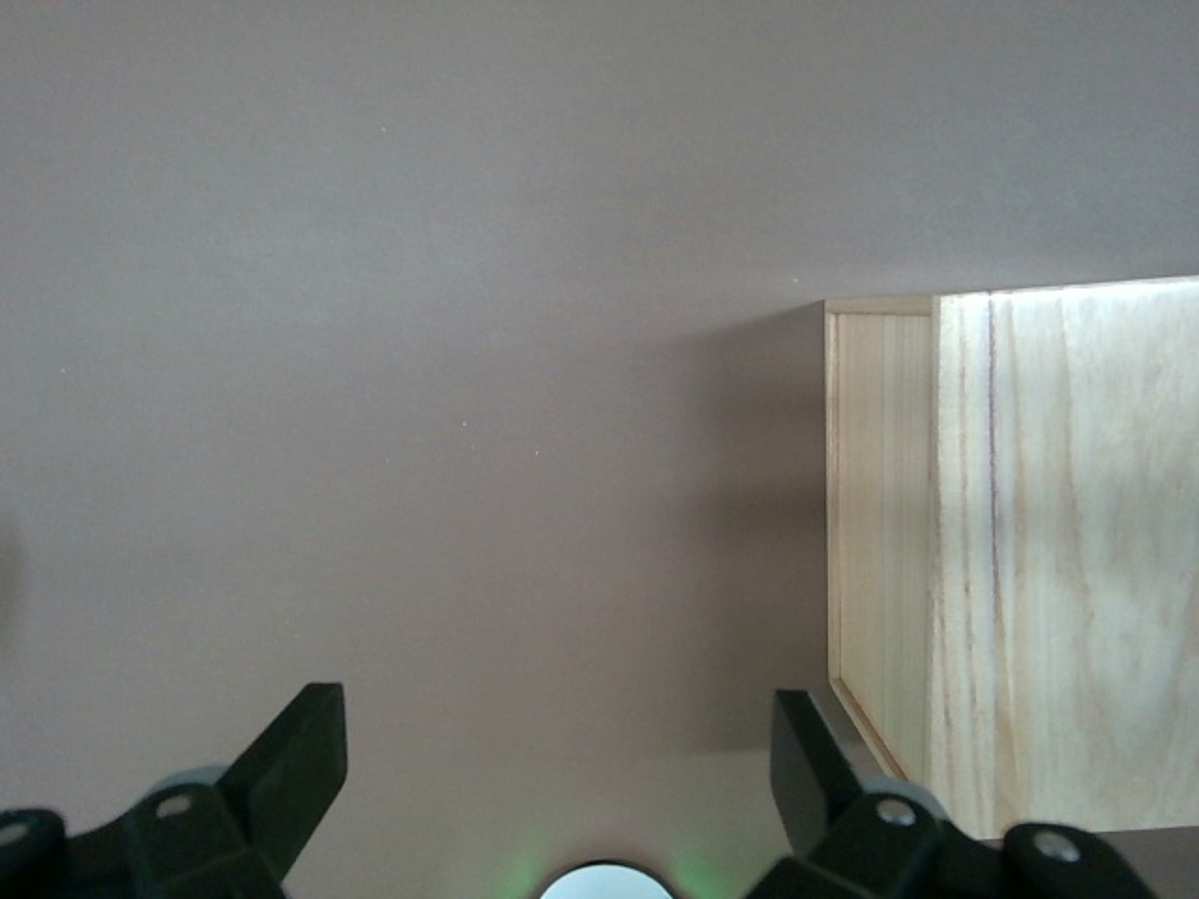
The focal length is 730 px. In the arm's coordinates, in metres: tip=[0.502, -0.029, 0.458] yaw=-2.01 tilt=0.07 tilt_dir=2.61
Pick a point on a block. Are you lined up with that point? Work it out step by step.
Block: pixel (1014, 431)
Going straight down, the gripper lands at: (596, 446)
Gap right in the image ≈ 0.240 m
Gap up in the image ≈ 0.034 m
Image right, in the arm's axes = (cos(yaw), sin(yaw)) = (cos(-2.01), sin(-2.01)) = (-0.425, -0.905)
Image up, in the arm's axes = (-sin(yaw), cos(yaw)) = (0.905, -0.425)
Move = gap right × image right + gap up × image up = 0.240 × (-0.425, -0.905) + 0.034 × (0.905, -0.425) = (-0.071, -0.232) m
Goal = tip + move = (0.502, -0.029) + (-0.071, -0.232) = (0.431, -0.261) m
Length of the move = √((-0.071)² + (-0.232)²) = 0.243 m
Lined up (within 0.02 m)? 0.243 ≥ 0.02, so no
